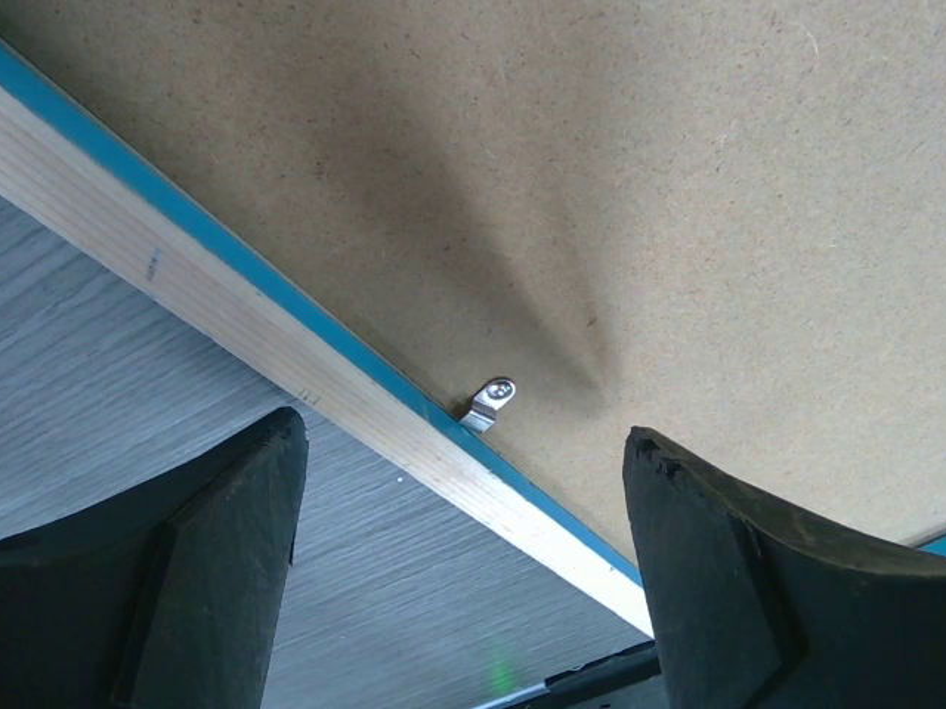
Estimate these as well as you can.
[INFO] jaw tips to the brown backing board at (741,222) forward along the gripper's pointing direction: 0.03 m
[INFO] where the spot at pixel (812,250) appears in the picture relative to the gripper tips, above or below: above
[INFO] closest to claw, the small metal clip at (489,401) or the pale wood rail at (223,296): the small metal clip
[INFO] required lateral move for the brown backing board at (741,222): right
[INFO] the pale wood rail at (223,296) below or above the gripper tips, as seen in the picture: above
